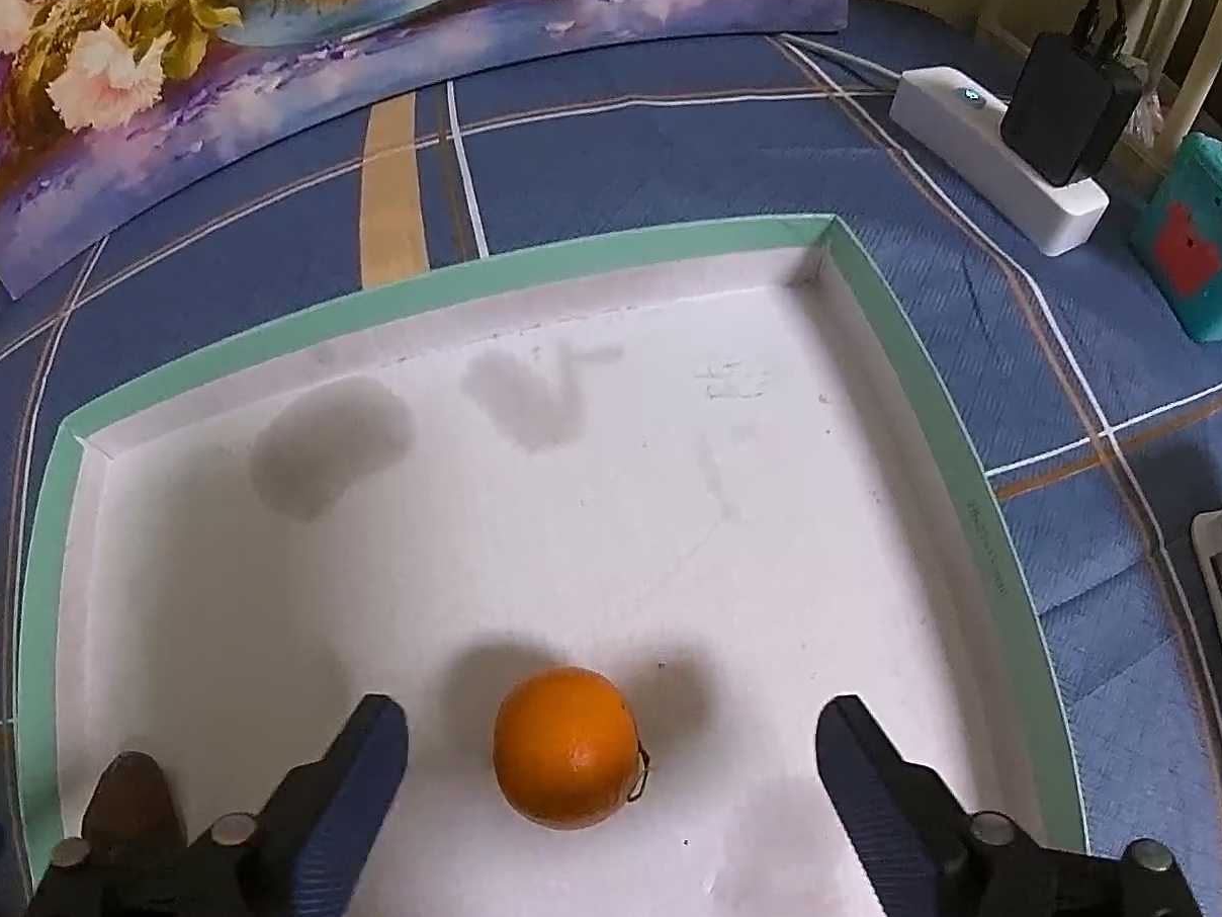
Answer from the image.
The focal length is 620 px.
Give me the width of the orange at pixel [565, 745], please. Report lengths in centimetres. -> roughly 3.1 cm
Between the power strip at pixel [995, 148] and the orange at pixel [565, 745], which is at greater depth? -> the power strip
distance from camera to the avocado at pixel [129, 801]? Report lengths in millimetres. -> roughly 122 mm
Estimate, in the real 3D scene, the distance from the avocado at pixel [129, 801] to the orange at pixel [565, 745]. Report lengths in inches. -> roughly 5.1 in
